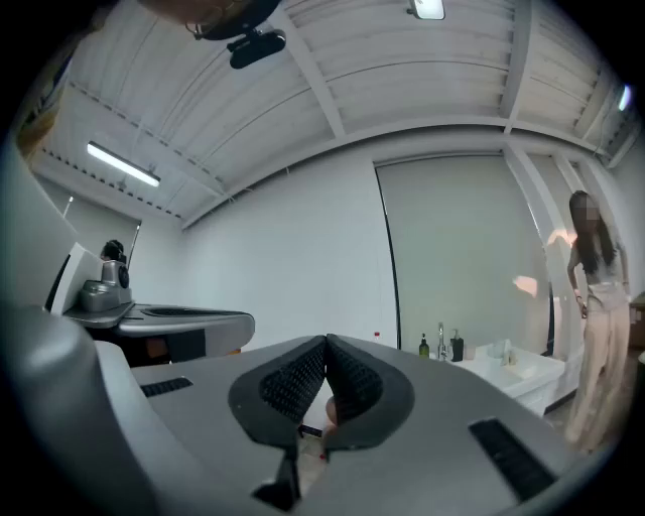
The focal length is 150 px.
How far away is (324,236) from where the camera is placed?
1.34m

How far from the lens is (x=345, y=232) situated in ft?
4.14

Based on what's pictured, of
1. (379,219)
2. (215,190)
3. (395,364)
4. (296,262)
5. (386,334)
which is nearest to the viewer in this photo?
(395,364)

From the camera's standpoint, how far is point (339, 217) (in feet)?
4.34

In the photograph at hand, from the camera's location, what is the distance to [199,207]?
2.53 metres

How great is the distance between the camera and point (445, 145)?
3.781 feet

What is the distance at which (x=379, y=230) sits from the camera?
1.14m

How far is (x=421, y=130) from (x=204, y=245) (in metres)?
3.67

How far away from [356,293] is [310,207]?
950 mm

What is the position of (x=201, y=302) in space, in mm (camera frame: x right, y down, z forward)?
(-1954, 723, 1991)

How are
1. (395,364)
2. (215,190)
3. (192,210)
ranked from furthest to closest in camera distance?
(192,210)
(215,190)
(395,364)

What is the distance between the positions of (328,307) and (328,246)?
0.51 metres

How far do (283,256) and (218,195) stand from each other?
1.76 meters

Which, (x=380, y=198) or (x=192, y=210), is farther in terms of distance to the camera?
(x=192, y=210)

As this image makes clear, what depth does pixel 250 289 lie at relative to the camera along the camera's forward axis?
5.144 feet

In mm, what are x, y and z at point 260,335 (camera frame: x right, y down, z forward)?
(-629, 773, 1359)

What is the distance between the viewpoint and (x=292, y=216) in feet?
5.14

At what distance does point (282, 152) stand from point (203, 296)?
2.42 m

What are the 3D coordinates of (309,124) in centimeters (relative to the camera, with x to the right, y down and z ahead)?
(-14.9, -144.0, 133.4)

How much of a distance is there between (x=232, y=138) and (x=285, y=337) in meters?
2.26

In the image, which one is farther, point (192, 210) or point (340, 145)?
point (192, 210)

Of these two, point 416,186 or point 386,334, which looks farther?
point 416,186

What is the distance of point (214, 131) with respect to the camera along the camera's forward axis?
4.051 ft
